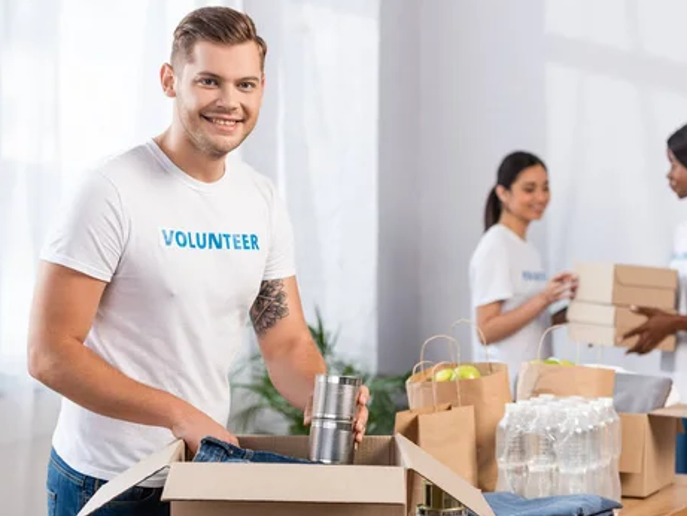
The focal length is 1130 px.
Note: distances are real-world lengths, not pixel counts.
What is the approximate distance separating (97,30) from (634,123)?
2141 millimetres

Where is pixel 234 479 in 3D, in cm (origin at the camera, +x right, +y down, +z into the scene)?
(-13, 27, 136)

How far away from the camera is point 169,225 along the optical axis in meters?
1.92

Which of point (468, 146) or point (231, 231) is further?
point (468, 146)

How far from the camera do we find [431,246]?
17.0ft

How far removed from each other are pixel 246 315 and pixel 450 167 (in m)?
3.15

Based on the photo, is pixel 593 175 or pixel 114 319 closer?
pixel 114 319

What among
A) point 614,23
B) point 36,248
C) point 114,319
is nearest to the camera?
point 114,319

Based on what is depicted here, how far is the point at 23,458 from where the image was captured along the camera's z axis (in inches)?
135

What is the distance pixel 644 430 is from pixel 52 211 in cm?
198

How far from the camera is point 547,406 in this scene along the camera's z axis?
2139mm

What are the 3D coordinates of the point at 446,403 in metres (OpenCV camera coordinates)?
(0.20, 0.29, 2.22)

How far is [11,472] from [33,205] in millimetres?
805

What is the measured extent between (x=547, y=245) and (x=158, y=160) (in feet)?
9.86

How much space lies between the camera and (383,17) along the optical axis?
16.3ft

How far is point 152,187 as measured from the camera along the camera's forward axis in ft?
6.36

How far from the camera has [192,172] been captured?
78.7 inches

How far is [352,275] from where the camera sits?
4.89 metres

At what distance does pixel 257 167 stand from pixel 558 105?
51.1 inches

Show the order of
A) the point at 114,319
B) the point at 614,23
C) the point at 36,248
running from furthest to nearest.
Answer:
the point at 614,23
the point at 36,248
the point at 114,319

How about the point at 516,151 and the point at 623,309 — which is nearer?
the point at 623,309

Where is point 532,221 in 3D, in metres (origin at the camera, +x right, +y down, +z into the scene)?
(0.80, -0.15, 4.76)

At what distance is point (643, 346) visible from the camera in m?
3.97
